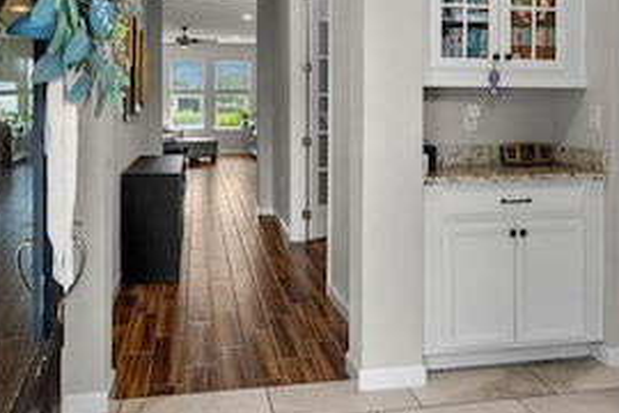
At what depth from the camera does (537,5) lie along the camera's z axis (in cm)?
305

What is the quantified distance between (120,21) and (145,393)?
2.02 m

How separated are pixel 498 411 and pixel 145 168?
3109 mm

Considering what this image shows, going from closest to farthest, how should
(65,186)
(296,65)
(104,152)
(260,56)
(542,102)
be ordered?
(65,186) < (104,152) < (542,102) < (296,65) < (260,56)

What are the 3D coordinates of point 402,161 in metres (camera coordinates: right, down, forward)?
(0.41, -0.21, 2.79)

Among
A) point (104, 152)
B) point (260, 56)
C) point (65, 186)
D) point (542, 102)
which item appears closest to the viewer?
point (65, 186)

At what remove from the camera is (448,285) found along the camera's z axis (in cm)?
299

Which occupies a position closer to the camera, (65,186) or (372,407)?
(65,186)

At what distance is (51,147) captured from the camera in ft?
4.05

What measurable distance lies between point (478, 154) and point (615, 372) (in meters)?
1.21

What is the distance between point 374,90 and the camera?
8.88ft

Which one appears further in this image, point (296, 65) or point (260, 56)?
point (260, 56)

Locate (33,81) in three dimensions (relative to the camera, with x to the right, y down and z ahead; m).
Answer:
(-0.53, -0.24, 1.20)

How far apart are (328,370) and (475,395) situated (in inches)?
26.4

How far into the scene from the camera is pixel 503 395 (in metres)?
2.86

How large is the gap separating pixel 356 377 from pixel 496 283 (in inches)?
30.4

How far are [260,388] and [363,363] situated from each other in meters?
0.46

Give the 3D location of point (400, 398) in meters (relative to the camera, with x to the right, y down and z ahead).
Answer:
(0.38, 0.79, 2.84)

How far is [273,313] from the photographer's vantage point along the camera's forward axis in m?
3.89

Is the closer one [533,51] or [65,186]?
[65,186]

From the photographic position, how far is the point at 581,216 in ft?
10.0

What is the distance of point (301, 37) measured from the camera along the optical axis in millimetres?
5263

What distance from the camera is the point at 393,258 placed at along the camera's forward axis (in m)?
2.84
